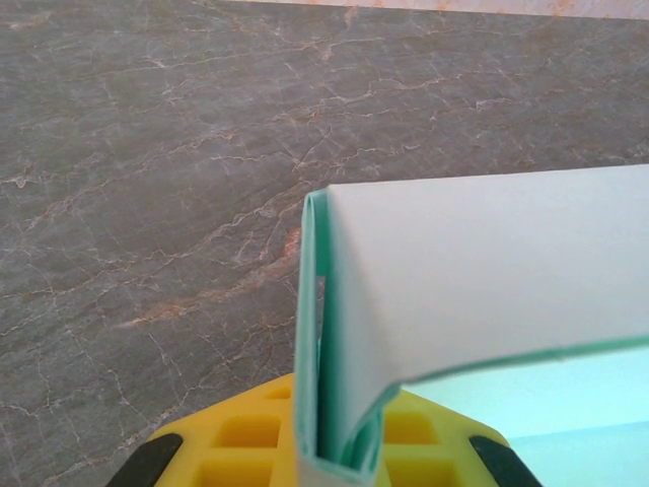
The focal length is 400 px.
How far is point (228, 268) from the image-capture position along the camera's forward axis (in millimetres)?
220

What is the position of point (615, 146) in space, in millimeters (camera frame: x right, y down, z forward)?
(249, -82, 332)

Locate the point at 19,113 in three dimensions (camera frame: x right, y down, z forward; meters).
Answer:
(-0.198, -0.087, 0.261)

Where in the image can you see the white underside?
(487, 274)

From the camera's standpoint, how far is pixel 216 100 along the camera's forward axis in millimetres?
294

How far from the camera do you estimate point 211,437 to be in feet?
0.206

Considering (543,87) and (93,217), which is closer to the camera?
(93,217)

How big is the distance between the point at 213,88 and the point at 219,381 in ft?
0.714

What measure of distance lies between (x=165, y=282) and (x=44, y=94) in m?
0.177

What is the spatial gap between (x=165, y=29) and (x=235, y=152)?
0.509ft

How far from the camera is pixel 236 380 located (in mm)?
189

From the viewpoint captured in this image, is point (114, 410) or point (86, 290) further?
point (86, 290)

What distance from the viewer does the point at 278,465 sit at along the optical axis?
5.7 cm

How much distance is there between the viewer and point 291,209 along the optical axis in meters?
0.249

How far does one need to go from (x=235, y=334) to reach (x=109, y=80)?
21.9 cm

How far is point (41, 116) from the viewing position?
10.33 inches

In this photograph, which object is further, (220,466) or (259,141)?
(259,141)

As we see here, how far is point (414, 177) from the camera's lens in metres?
0.279
